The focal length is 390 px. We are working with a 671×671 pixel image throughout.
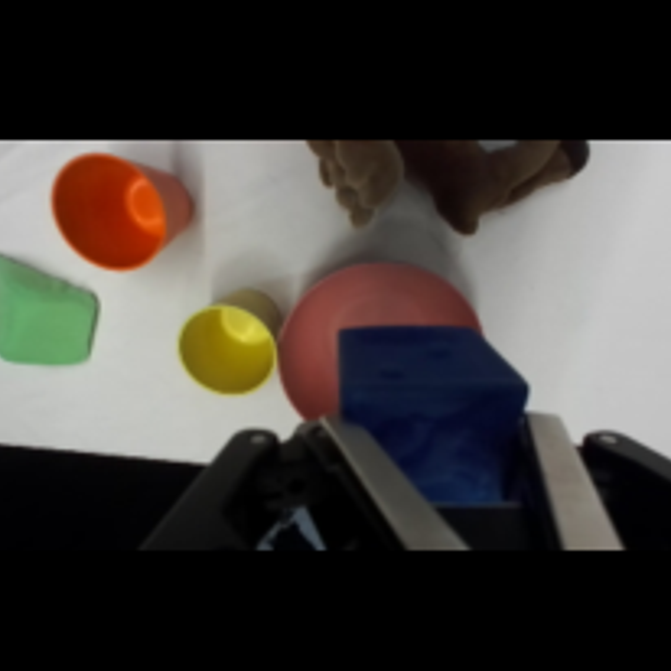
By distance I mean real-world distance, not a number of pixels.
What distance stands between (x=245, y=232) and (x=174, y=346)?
139 millimetres

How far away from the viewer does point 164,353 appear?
1.311ft

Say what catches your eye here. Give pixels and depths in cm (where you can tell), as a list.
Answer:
- pink bowl (333, 330)
- yellow cup (229, 346): 37.9 cm
- blue cube (428, 408): 11.0 cm
- orange cup (118, 210): 33.5 cm
- brown plush toy (441, 174): 29.1 cm

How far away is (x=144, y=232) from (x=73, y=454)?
0.291 metres

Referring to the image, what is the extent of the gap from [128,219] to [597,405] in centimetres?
49.0

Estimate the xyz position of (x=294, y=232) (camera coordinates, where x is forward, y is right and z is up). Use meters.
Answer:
(0.355, -0.036, 0.092)

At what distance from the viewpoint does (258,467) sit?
0.100 meters

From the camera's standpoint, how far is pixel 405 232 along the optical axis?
1.160ft

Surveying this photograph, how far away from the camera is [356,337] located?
0.478 feet

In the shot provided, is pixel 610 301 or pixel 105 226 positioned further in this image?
pixel 610 301

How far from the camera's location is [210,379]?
33.5cm

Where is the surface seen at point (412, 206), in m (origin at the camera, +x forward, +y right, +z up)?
(0.346, 0.066, 0.111)

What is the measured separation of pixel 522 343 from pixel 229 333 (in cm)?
28.8

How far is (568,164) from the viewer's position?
0.307 metres

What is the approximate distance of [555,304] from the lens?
1.228 feet

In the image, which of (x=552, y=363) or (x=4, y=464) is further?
(x=4, y=464)

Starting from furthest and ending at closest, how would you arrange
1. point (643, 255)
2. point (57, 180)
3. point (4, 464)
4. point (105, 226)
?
point (4, 464)
point (643, 255)
point (105, 226)
point (57, 180)

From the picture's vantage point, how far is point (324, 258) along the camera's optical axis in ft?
1.191
